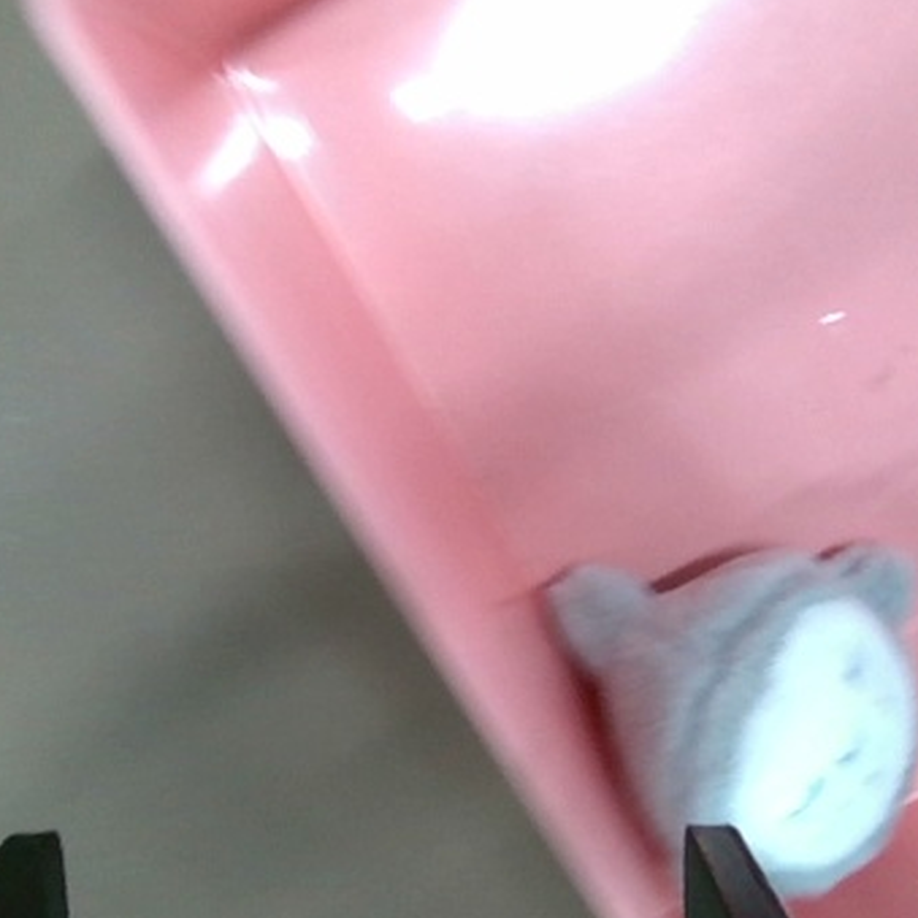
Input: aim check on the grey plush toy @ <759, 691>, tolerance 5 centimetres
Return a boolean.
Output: False
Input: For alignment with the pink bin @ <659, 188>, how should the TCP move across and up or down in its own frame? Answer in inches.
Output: 2.8 inches to the right / 4.7 inches up
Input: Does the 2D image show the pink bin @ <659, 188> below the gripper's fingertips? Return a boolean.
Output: False
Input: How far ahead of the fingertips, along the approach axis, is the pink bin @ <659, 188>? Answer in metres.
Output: About 0.138 metres
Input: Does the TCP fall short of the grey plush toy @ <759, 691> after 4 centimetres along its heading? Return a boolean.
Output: True
